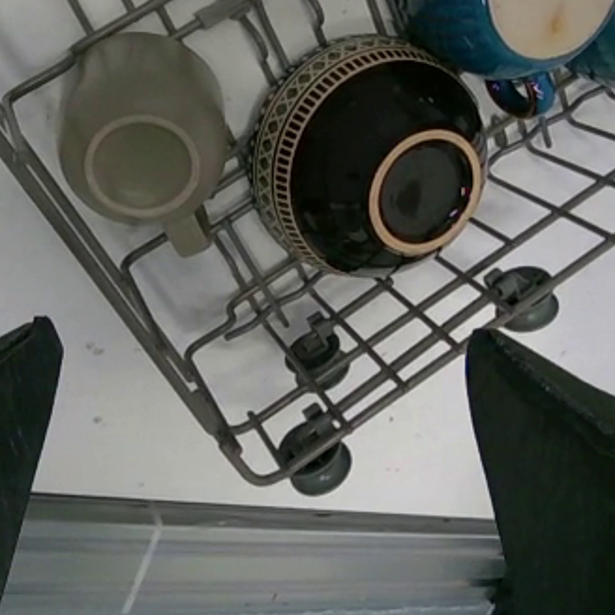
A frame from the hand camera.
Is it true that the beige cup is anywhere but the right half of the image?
yes
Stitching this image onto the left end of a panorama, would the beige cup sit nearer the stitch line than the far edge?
no
